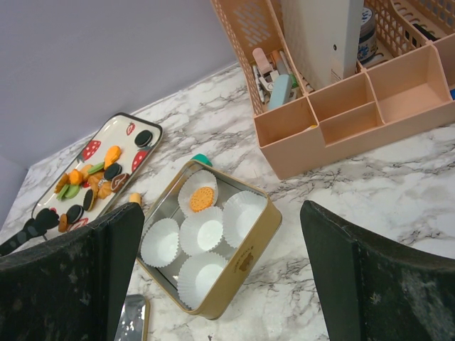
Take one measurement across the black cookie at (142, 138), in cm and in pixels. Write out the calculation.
True span ≈ 4.5 cm
Endpoints: (136, 145), (150, 131)
Span in the image = √((150 - 136)² + (145 - 131)²) = 20 px
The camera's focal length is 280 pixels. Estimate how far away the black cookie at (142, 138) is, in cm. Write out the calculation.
Distance from the camera = focal length × true span / span in the image = 280 × 4.5 / 20 = 63.0 cm
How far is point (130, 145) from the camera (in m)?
0.687
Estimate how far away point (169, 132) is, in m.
0.650
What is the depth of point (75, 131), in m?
0.824
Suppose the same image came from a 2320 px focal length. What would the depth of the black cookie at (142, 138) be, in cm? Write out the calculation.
Distance from the camera = focal length × true span / span in the image = 2320 × 4.5 / 20 = 522.0 cm
